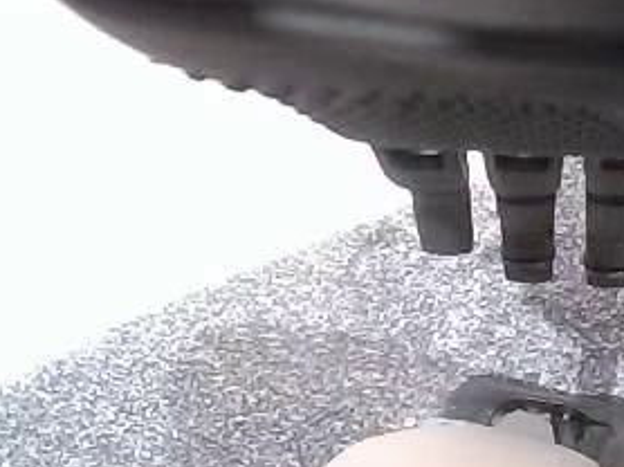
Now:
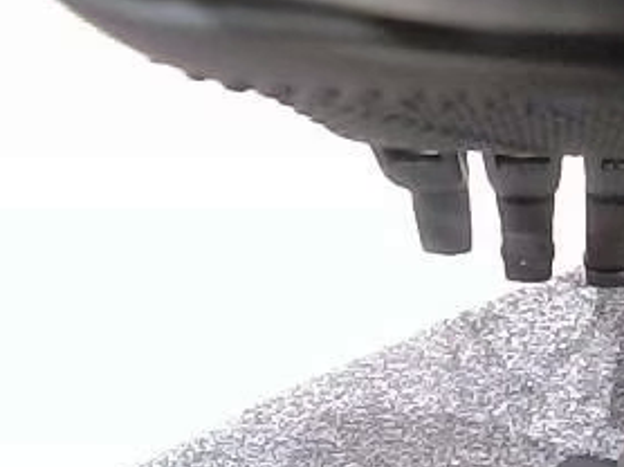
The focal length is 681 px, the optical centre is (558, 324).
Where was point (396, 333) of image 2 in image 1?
[284, 249]
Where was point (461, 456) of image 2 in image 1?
[354, 378]
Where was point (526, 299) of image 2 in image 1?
hidden
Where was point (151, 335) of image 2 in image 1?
[2, 246]
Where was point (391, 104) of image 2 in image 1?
on the gripper
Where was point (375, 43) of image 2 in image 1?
on the gripper
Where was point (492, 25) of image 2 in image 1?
on the gripper
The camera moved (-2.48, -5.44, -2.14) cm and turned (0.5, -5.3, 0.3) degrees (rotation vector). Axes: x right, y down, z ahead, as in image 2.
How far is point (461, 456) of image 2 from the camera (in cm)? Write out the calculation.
Same point in image 1: (354, 378)
Lens distortion: small
With the camera's turn undone = (354, 378) rotated by (-0.5, 5.3, -0.3) degrees = (421, 384)
Parallax in y = 384 − 456 = -72 px
Pixels from centre = 384 − 324 = 60 px
Depth = (focal length × move down − pixels from centre × move ahead) ÷ parallax = (681 × (-5.44) − 60 × (-2.14)) ÷ (-72) = (-3704.64 − (-128.4)) ÷ (-72) = -3576.24 ÷ (-72) = 49.7 cm
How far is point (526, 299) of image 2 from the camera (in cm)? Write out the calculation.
Same point in image 1: hidden, so can't triangulate
Estimated depth ≈ 49.8 cm
